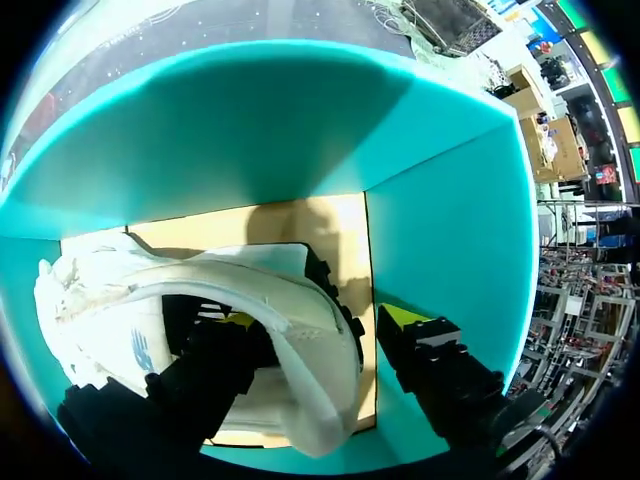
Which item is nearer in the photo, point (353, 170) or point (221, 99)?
point (221, 99)

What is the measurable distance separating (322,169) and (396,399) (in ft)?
0.633

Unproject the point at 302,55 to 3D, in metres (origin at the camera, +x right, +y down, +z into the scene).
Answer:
(-0.004, -0.029, 0.026)

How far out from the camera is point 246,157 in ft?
0.215

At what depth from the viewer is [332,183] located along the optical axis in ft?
0.400

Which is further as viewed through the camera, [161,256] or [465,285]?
[161,256]

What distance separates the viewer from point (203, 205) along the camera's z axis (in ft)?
0.389

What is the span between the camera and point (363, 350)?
17.2 cm

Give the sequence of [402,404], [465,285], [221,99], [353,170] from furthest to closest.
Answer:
[402,404]
[353,170]
[465,285]
[221,99]

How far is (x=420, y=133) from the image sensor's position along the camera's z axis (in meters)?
0.061

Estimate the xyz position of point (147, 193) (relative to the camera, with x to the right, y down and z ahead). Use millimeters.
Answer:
(-83, -17, 72)

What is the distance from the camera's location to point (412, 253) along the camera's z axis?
11.6 centimetres

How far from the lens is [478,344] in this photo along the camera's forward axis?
6.4cm

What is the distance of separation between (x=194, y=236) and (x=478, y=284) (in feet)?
0.580

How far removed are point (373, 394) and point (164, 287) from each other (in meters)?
0.225

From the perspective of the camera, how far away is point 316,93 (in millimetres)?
38

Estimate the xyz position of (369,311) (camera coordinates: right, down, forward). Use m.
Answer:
(0.039, 0.071, 0.172)

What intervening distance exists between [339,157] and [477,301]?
0.084m

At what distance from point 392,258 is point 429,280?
3.9cm

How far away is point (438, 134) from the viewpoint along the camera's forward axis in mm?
61

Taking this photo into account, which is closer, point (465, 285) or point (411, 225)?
point (465, 285)

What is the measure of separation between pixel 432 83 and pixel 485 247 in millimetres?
63

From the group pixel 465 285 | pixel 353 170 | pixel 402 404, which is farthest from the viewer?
pixel 402 404
